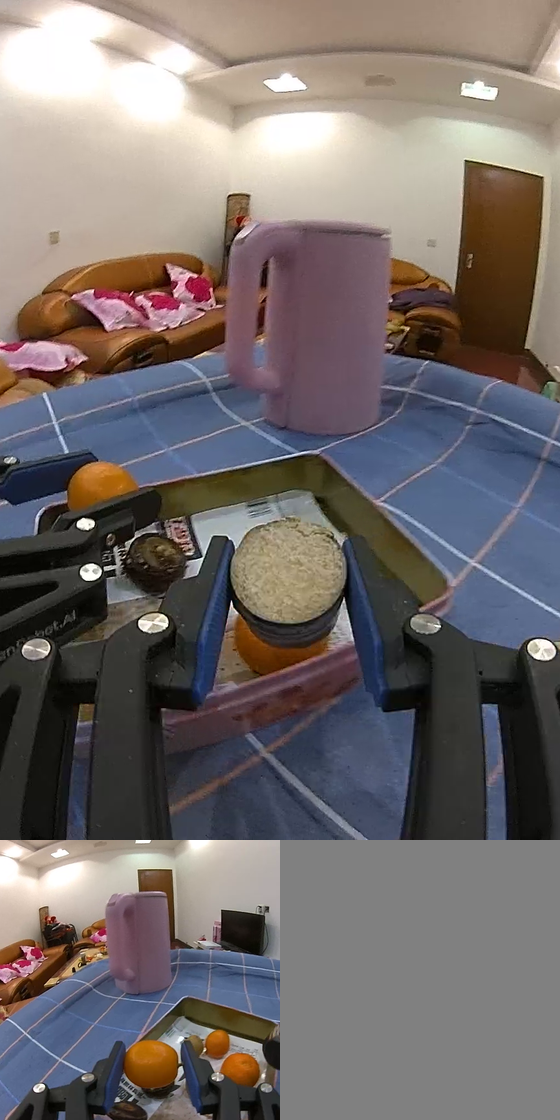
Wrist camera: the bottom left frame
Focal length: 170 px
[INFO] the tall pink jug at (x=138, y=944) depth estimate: 32.4cm.
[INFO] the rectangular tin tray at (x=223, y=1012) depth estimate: 21.3cm.
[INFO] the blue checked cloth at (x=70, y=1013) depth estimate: 29.3cm.
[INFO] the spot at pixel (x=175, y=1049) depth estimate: 20.1cm.
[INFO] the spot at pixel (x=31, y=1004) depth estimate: 29.5cm.
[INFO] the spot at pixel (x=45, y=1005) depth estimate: 29.3cm.
